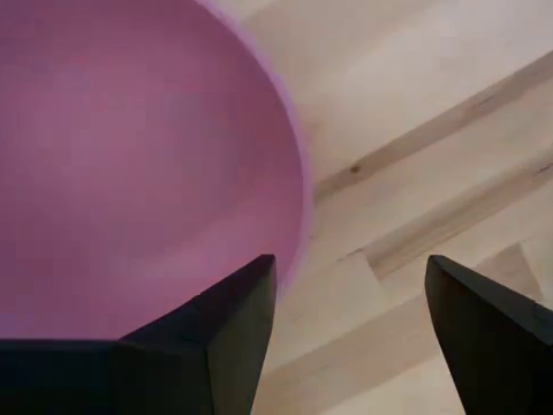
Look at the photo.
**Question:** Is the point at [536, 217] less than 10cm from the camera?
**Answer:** no

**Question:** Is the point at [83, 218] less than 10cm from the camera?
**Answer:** no

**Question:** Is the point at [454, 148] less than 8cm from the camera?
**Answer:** no

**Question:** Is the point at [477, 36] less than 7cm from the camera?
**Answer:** no

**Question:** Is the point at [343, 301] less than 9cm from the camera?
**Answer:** no

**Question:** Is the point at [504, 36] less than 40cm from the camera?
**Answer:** yes

